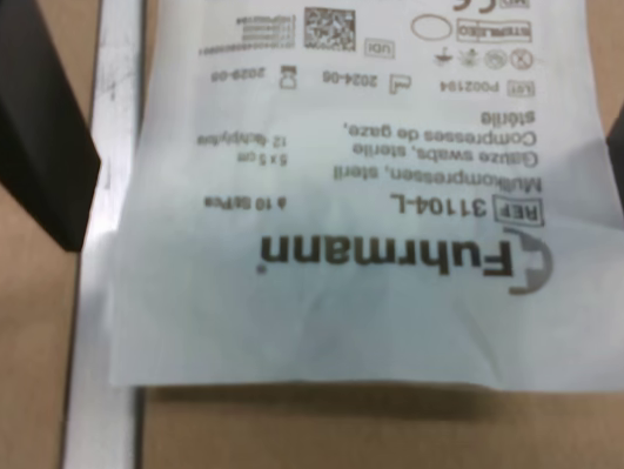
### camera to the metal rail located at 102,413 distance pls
11.4 centimetres

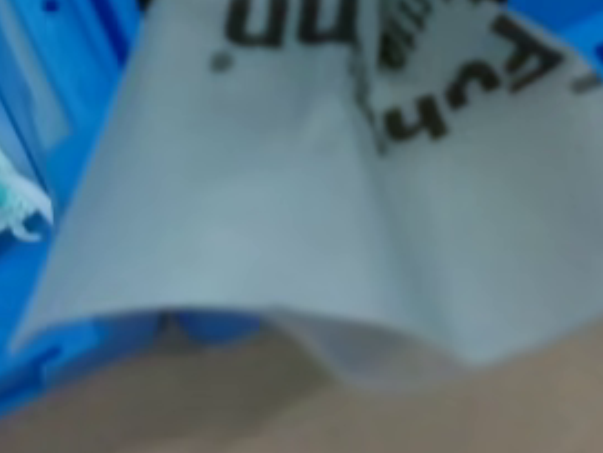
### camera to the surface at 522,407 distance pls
31.0 centimetres

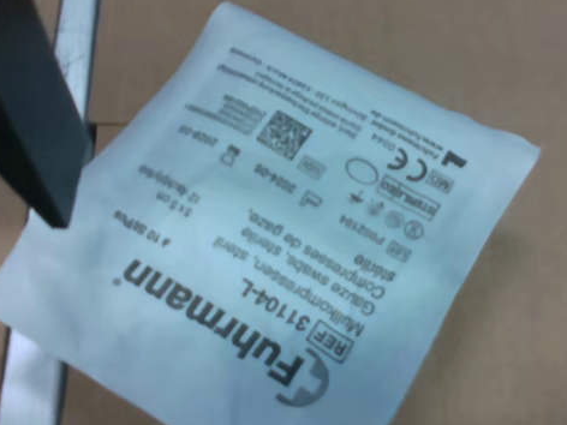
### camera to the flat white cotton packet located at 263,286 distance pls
13.1 centimetres

